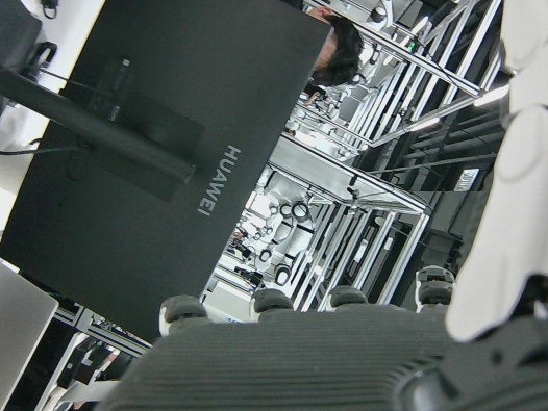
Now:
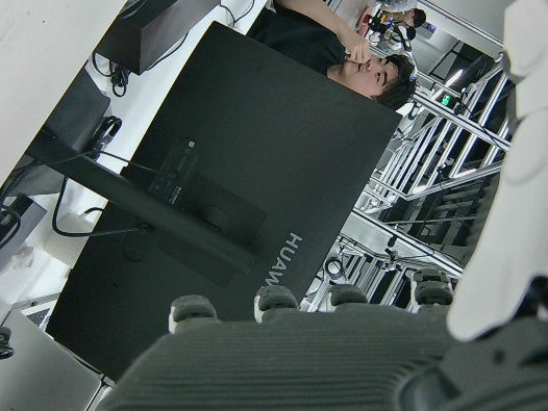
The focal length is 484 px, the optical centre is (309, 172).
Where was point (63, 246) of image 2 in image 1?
[9, 176]
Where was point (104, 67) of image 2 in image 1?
out of view
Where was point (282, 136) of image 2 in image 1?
[216, 50]
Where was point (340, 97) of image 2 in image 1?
[271, 9]
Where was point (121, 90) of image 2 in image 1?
[52, 12]
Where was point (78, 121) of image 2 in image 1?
[7, 40]
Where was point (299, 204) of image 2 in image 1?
[236, 116]
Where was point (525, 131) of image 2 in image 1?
on the gripper
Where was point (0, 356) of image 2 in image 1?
out of view
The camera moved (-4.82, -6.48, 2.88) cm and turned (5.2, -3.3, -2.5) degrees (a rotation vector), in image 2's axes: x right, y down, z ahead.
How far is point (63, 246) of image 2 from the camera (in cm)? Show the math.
Same point in image 1: (9, 176)
Lens distortion: small
With the camera's turn undone = (9, 176) rotated by (-5.2, 3.3, 2.5) degrees = (44, 207)
Disparity in y = 207 - 246 = -39 px
Pixels from centre = 207 - 172 = 35 px
Depth = (focal length * move down - pixels from centre * move ahead) / disparity = (484 * (-6.48) - 35 * 2.88) / (-39) = (-3136.32 - 100.8) / (-39) = -3237.12 / (-39) = 83.0 cm
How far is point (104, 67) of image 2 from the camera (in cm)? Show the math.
Same point in image 1: out of view, so can't triangulate
Estimated depth: about 69.6 cm
